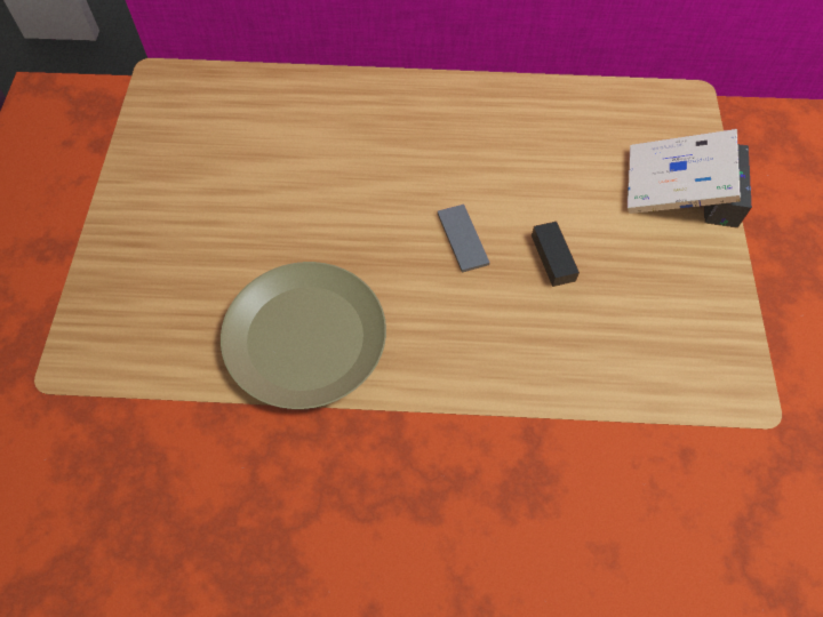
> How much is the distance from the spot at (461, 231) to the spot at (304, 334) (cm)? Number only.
17.2
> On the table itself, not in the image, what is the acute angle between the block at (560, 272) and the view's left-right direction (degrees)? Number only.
75
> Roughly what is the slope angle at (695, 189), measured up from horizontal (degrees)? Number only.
24
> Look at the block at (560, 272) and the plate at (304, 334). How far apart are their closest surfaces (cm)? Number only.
15.2
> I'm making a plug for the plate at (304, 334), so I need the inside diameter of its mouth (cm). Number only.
13.5
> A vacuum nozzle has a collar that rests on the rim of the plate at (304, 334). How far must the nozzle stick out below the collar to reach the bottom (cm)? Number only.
1.0
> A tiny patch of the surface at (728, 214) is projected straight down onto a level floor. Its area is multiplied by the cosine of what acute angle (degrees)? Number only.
90
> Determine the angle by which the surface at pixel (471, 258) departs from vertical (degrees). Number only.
90
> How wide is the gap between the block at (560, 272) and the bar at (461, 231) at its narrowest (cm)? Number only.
4.7
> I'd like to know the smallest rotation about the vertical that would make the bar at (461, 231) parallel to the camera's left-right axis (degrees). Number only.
72
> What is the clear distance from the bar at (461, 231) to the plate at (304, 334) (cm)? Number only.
8.2
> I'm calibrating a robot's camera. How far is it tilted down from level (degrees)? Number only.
61
